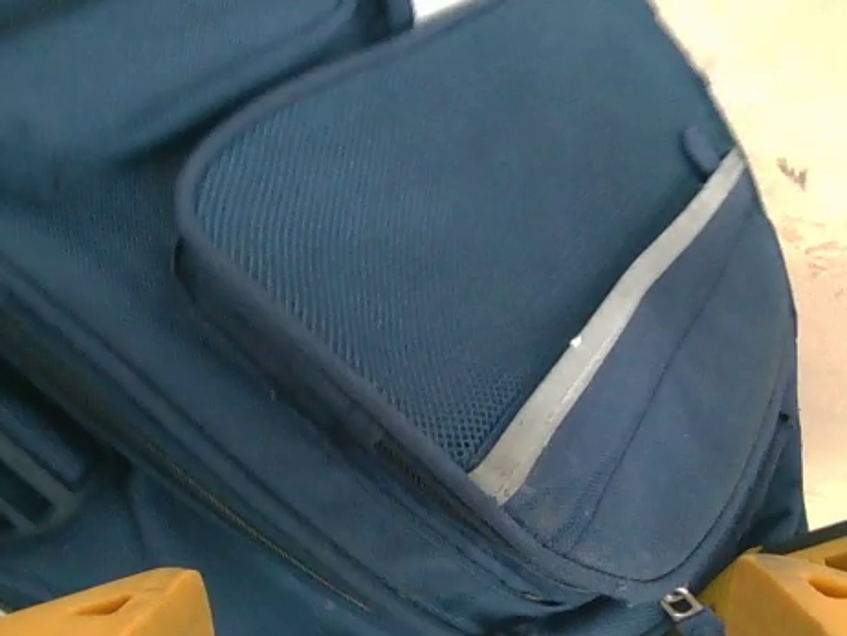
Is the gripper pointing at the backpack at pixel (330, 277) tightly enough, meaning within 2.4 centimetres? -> No
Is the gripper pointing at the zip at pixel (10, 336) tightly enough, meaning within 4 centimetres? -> No
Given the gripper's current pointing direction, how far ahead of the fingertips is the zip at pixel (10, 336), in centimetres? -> 6.0 centimetres
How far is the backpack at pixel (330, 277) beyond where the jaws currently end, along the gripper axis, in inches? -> 2.8 inches
